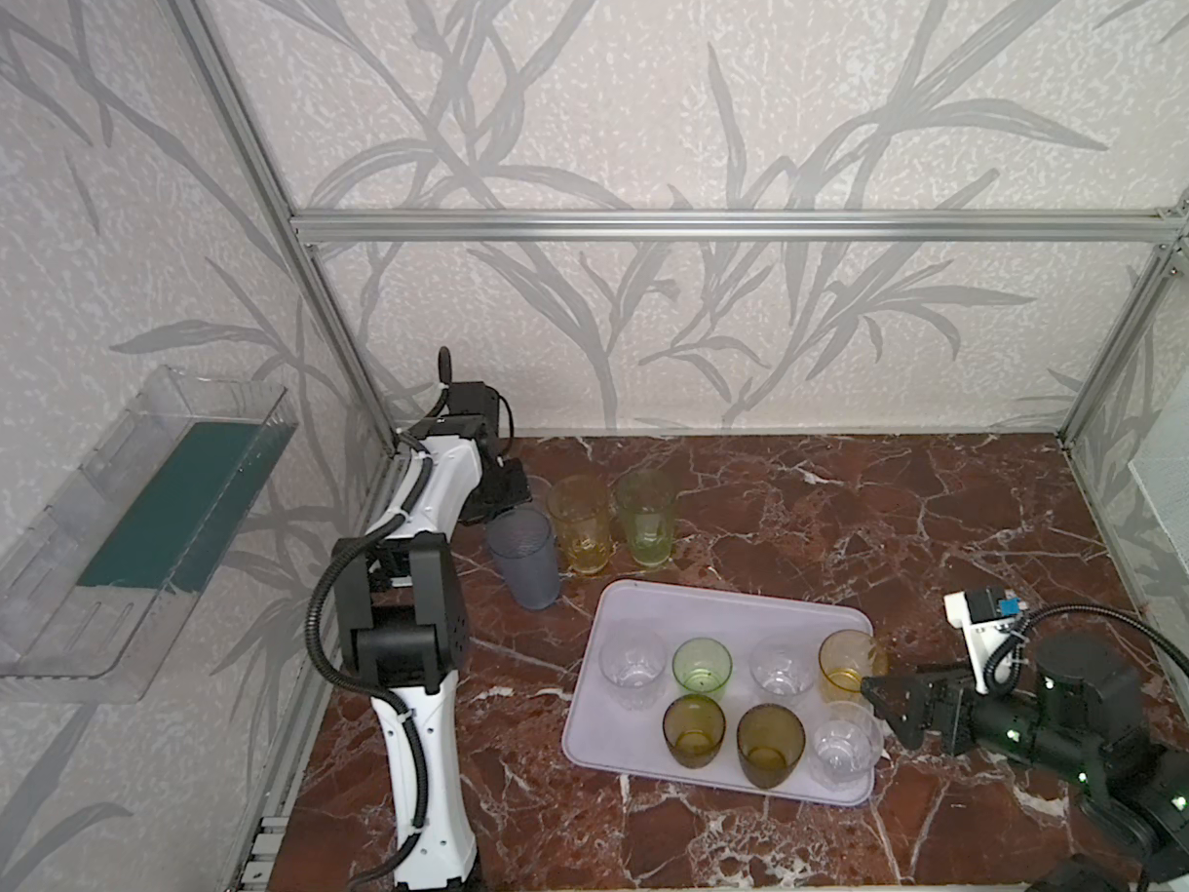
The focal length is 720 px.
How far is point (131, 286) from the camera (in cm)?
72.8
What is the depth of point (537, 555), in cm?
92.2
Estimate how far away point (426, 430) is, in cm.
77.8
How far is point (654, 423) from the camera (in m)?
1.27
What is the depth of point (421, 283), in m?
1.05
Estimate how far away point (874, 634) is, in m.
0.98
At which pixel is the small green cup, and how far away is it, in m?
(700, 664), 0.930 m
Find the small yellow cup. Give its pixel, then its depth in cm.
(841, 667), 92.9 cm
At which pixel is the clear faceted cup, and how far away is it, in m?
(633, 656), 0.898 m
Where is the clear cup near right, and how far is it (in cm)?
(782, 671), 95.5 cm
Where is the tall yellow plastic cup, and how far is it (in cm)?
(587, 527), 99.8 cm
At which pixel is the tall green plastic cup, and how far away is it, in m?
(648, 517), 1.000 m
